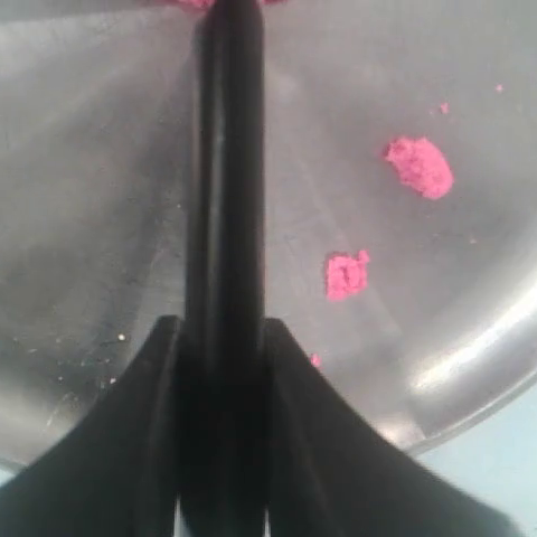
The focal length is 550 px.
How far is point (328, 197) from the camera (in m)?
0.148
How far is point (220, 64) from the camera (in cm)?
10.7
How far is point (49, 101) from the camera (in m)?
0.139
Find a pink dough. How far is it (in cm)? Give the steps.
Pixel: (421, 165)
Endpoints: (401, 138), (441, 196)
Size in pixels = sqrt((441 - 401)^2 + (196 - 138)^2) = 70 px
Physical size: about 1.9 cm
Distance = focal length * physical size / size in pixels = 550 * 1.9 / 70 = 14.9 cm
